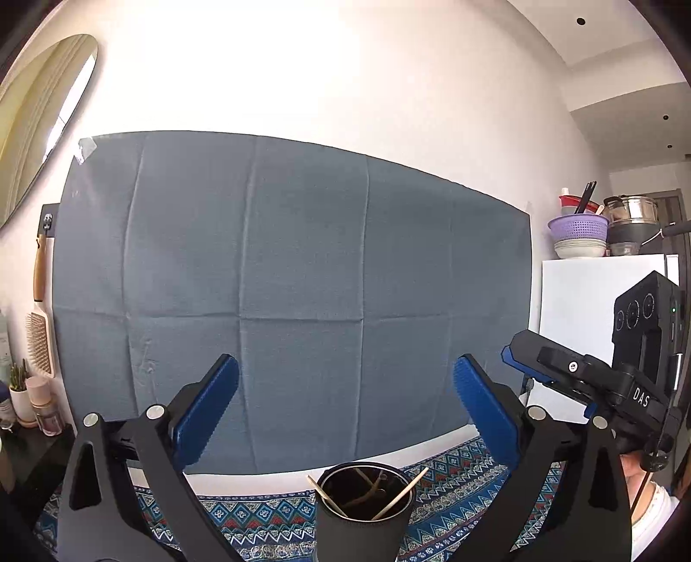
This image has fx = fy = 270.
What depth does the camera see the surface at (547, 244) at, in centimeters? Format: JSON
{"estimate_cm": 74.4}

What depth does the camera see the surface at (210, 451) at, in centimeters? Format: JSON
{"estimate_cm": 35.9}

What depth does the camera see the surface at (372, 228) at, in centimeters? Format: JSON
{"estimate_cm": 47.4}

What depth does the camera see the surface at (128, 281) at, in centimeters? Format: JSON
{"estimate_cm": 31.6}

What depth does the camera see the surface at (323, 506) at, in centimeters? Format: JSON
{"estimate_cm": 19.2}

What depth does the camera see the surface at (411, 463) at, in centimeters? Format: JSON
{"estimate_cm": 46.4}

